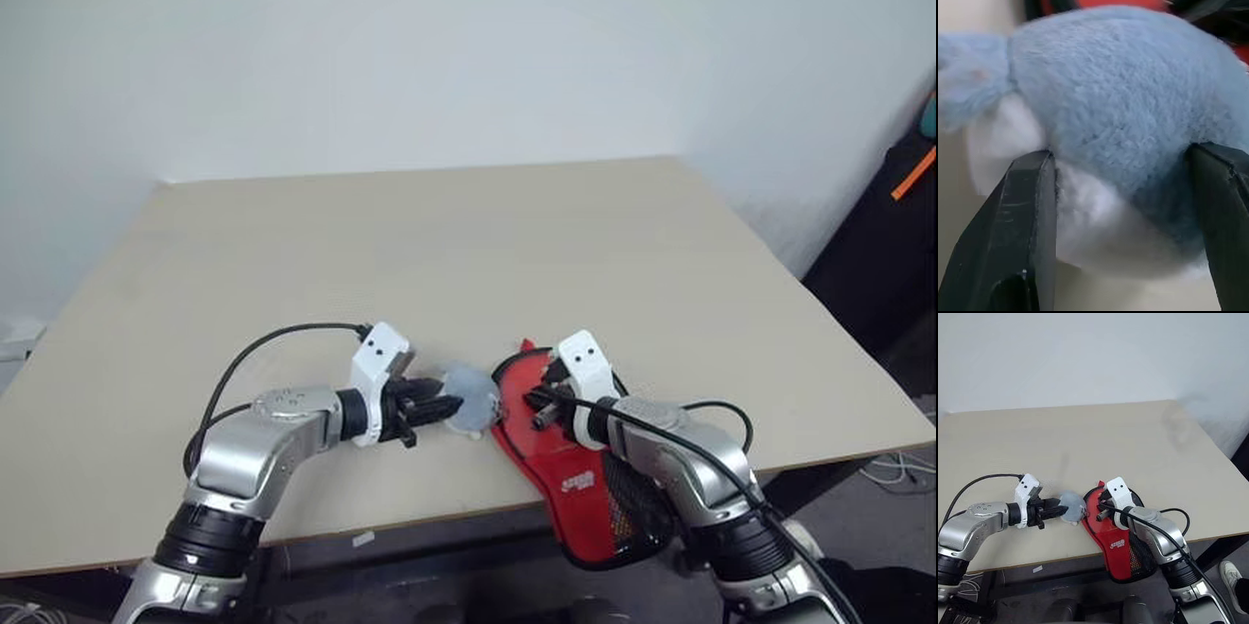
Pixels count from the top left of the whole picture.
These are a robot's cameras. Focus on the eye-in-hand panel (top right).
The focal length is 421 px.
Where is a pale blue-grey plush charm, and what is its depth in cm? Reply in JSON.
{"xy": [1113, 111], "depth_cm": 9.4}
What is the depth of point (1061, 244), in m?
0.10
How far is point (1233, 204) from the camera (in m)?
0.07
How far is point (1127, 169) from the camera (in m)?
0.10
